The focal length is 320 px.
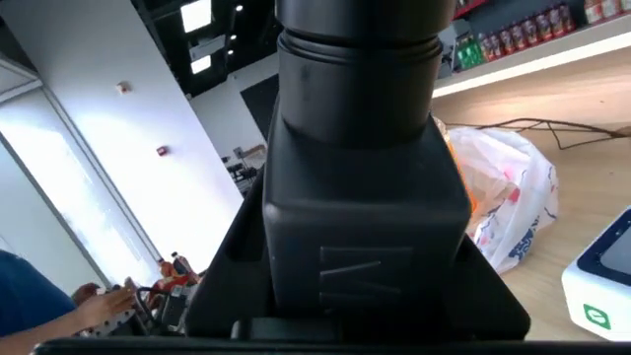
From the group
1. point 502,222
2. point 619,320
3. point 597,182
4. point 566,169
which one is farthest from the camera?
point 566,169

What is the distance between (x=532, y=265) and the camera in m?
0.385

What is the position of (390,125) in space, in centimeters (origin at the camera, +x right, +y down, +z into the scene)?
(1.6, -1.0, 6.4)

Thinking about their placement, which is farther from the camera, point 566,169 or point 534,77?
point 534,77

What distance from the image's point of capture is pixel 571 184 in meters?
0.490

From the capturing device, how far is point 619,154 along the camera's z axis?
49.8 cm

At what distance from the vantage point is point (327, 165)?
0.063m

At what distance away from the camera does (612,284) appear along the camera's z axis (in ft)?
0.831

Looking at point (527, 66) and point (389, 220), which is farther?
point (527, 66)

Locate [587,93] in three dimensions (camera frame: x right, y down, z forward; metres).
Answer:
(0.524, -0.163, 0.603)

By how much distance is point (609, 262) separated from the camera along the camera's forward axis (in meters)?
0.269

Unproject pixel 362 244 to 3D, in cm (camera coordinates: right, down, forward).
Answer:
(0.9, 1.2, 5.9)

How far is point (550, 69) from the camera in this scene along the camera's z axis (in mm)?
639

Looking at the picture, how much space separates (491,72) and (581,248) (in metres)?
0.417

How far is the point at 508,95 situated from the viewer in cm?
75.6

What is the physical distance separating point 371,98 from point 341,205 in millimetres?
21

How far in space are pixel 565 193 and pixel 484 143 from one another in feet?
0.445

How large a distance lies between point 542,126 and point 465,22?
2109 millimetres

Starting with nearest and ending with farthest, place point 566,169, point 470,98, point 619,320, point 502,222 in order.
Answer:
point 619,320, point 502,222, point 566,169, point 470,98

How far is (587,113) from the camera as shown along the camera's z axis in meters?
0.623

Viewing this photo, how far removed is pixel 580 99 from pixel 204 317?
0.801 metres

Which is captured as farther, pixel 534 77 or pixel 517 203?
pixel 534 77

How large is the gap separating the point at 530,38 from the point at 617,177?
1859 mm
